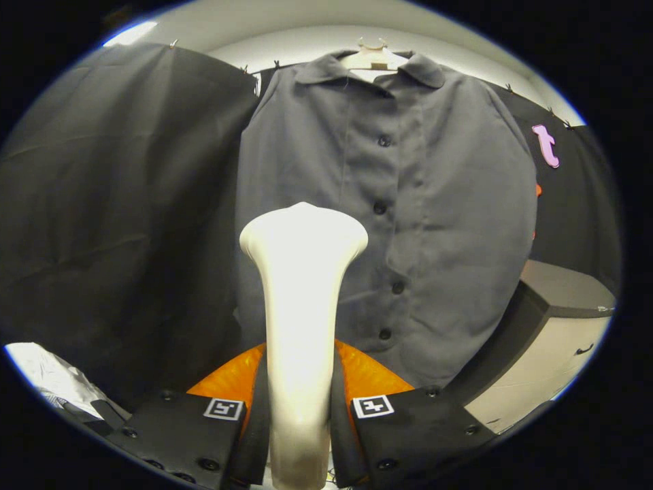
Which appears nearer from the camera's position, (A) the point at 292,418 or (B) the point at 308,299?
(A) the point at 292,418

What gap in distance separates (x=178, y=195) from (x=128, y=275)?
340 millimetres

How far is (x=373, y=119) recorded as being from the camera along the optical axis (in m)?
0.243

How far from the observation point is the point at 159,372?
54.9 cm

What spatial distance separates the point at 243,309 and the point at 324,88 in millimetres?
398

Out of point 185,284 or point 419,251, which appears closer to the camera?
point 419,251

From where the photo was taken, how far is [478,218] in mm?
220

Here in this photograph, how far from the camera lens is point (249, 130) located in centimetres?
27.1

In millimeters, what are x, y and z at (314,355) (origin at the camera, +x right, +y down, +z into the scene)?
(-5, 65, 102)

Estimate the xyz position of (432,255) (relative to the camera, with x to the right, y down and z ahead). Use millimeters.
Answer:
(125, 13, 240)

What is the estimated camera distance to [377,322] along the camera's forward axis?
0.259 metres

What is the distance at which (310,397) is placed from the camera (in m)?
0.084

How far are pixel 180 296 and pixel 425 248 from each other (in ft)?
2.607

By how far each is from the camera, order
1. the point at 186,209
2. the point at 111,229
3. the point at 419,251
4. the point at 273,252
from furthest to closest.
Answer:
the point at 186,209
the point at 111,229
the point at 419,251
the point at 273,252

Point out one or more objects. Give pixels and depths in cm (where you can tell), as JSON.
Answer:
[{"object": "hanger", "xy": [371, 58]}, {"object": "grey shirt", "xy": [424, 204], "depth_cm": 23.7}, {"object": "white garment steamer", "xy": [300, 286], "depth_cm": 12.2}]

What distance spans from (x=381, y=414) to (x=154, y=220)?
0.737 metres

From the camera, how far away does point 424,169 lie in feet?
0.765

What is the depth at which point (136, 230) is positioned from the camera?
474 mm
